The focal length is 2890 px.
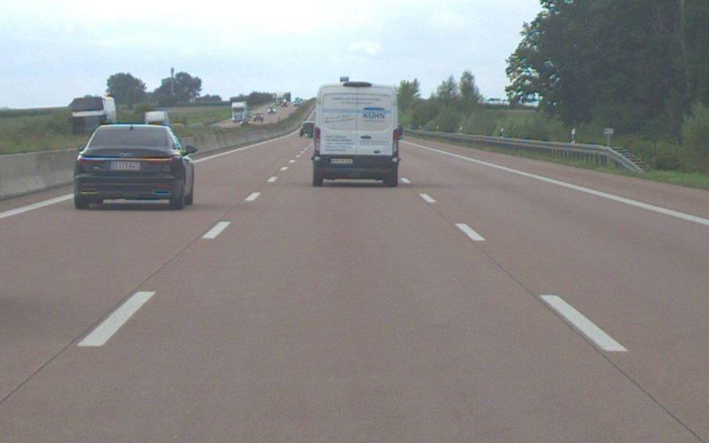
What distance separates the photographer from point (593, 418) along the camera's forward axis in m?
15.1

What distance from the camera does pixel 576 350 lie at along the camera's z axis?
63.3 ft

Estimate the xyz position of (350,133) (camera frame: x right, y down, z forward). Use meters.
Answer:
(-0.08, -1.97, 65.23)

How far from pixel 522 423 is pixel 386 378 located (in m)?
2.55

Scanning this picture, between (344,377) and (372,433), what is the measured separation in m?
2.98

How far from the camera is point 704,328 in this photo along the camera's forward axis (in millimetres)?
21537

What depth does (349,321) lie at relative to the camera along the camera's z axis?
21963mm

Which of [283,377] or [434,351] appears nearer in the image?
[283,377]

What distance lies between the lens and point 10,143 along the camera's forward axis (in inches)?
2131

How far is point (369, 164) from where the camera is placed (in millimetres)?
65261

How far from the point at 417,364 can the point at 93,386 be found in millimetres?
2595

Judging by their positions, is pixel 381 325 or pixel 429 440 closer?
pixel 429 440

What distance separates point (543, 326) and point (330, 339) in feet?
7.59

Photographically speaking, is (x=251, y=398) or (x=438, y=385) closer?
(x=251, y=398)

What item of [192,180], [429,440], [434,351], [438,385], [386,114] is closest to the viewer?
[429,440]

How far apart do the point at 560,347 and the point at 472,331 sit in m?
1.62

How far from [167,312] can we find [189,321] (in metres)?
1.15

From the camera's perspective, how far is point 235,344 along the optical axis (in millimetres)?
19548

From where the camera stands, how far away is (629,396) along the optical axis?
16253 mm

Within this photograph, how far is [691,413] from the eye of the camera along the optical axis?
1524cm

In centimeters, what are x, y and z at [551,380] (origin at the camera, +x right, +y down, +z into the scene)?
(116, 93, 1707)

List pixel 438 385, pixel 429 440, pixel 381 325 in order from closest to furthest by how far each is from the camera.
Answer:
pixel 429 440
pixel 438 385
pixel 381 325

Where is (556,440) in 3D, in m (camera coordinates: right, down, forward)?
(0.97, 1.05, 13.96)
